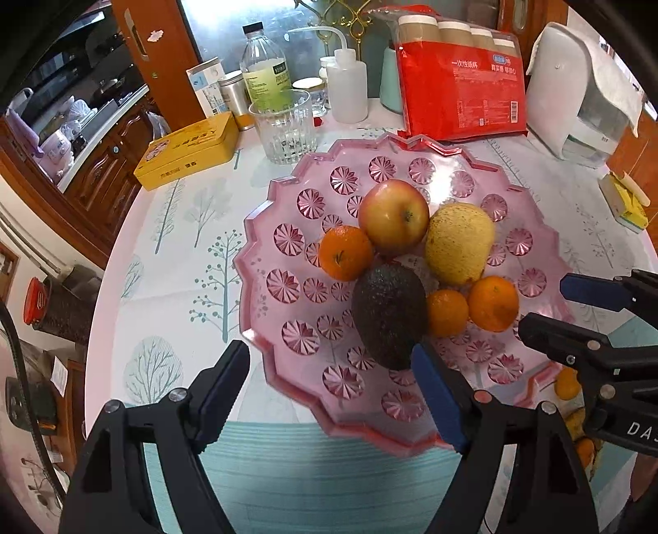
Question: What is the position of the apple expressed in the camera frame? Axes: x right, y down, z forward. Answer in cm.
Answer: (5.3, -5.1, 19.2)

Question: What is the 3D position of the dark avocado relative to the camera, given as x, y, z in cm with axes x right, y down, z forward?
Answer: (4.1, 2.0, 16.1)

